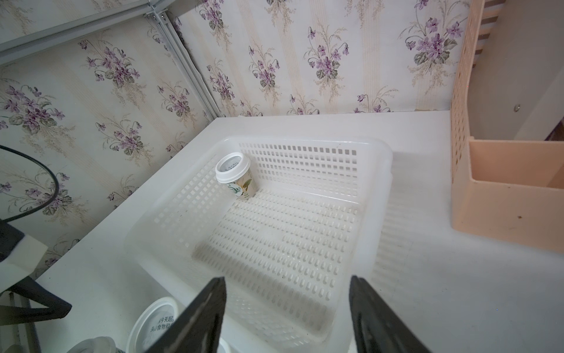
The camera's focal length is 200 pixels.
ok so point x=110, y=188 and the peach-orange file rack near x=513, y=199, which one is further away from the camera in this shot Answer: Point x=110, y=188, I'd say.
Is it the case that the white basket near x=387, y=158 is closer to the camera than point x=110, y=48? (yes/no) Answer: Yes
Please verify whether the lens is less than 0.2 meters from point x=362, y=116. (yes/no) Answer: No
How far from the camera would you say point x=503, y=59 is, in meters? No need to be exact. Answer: I'd estimate 0.28 meters.
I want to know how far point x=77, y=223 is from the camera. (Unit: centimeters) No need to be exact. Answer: 58 centimeters or so.
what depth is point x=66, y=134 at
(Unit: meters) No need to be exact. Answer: Point x=66, y=134 sits about 0.54 meters away.
